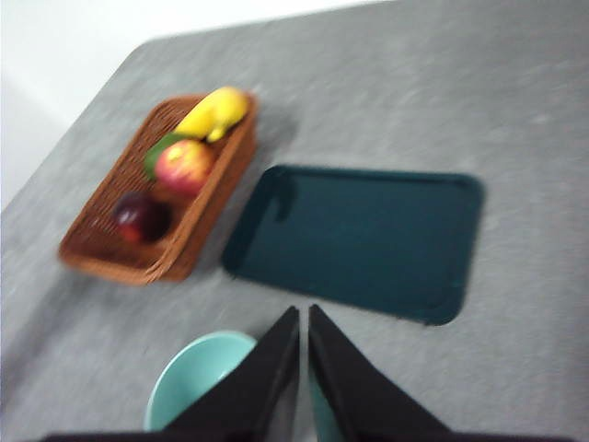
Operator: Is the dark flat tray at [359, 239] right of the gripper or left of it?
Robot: right
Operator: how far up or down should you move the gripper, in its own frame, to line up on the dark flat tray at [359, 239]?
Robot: down 104 mm
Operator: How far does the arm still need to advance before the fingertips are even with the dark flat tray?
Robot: approx. 291 mm
